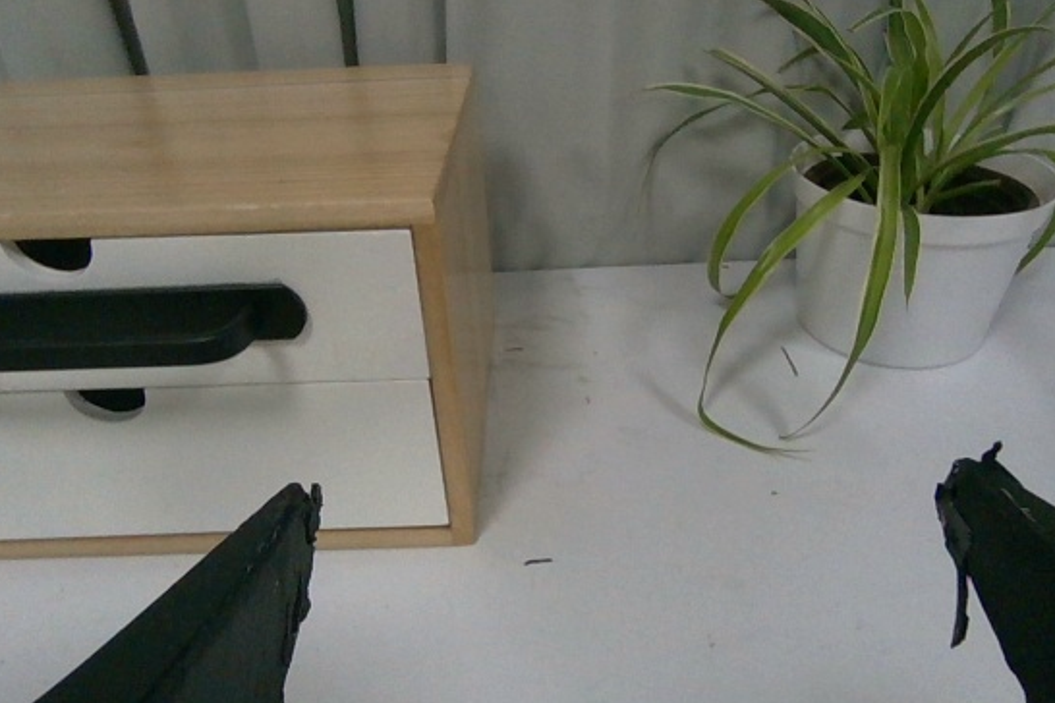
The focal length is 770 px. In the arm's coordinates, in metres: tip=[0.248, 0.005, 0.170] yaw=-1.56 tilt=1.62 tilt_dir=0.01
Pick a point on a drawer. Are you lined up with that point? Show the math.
Drawer: at (362, 335)
Spot straight below the gripper: below the image
Gap right in the image ≈ -0.091 m
Gap up in the image ≈ 0.232 m
Image right, in the arm's axes = (cos(yaw), sin(yaw)) = (cos(-1.56), sin(-1.56)) = (0.011, -1.000)
Image up, in the arm's axes = (-sin(yaw), cos(yaw)) = (1.000, 0.011)
Move = gap right × image right + gap up × image up = -0.091 × (0.011, -1.000) + 0.232 × (1.000, 0.011) = (0.231, 0.094) m
New position = tip + move = (0.248, 0.005) + (0.231, 0.094) = (0.479, 0.099) m
Distance to move = √(0.231² + 0.094²) = 0.249 m
Lined up (within 0.02 m)? 0.249 ≥ 0.02, so no
